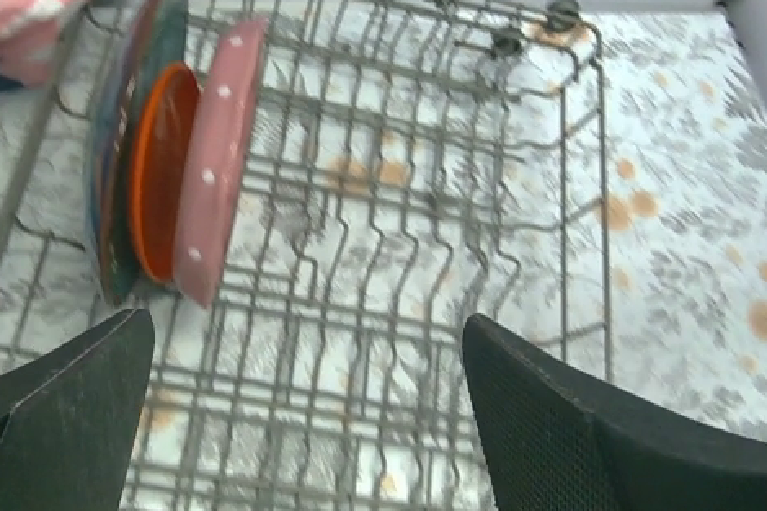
1. With the gripper at the image centre, which of its sides is more likely to bump the pink dotted plate at (211, 185), right or left?
Left
2. With pixel columns counted from the left edge, is the orange plate at (164, 133)'s column minus the centre column positive or negative?
Negative
